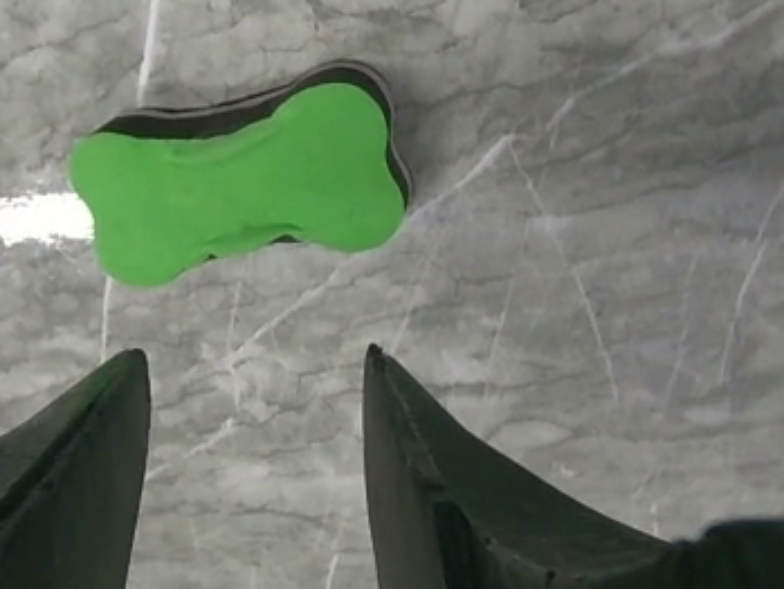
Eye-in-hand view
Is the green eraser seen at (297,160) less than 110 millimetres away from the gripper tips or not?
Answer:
yes
